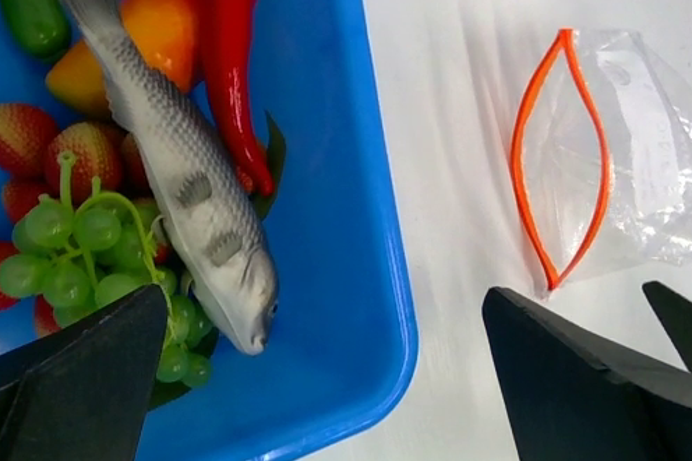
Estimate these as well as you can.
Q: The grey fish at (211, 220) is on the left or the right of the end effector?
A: Relative to the end effector, the grey fish at (211, 220) falls on the left.
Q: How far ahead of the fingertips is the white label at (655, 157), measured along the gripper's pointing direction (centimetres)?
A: Counting only the direction the gripper points, the white label at (655, 157) is ahead of the jaw tips by 24.6 centimetres.
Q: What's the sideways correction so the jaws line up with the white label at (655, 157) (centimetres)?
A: The off-center distance of the white label at (655, 157) from the gripper centerline is 25.7 centimetres to the right.
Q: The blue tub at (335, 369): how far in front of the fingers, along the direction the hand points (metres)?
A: Projected onto the approach axis, the distance from the fingertips to the blue tub at (335, 369) comes to 0.055 metres.
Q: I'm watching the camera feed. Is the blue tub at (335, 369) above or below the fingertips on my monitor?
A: The blue tub at (335, 369) appears below the fingertips in the 2D image.
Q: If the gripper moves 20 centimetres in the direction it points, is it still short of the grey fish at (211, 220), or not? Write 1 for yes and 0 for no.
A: 0
